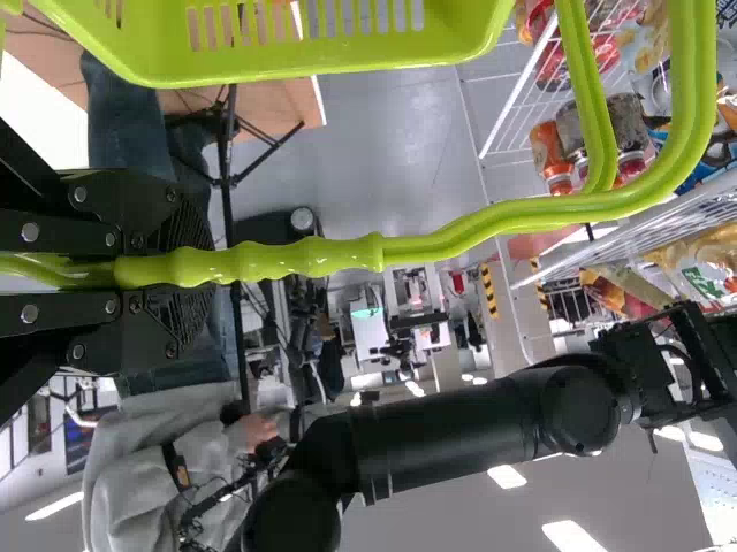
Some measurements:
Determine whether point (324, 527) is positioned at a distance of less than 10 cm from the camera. No.
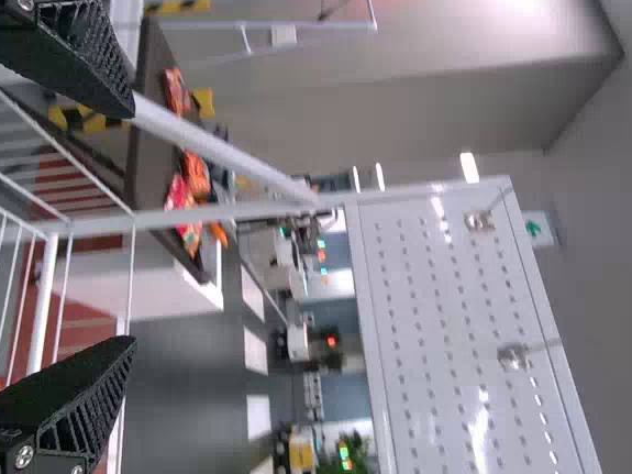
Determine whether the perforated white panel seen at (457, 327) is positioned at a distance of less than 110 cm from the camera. Yes.
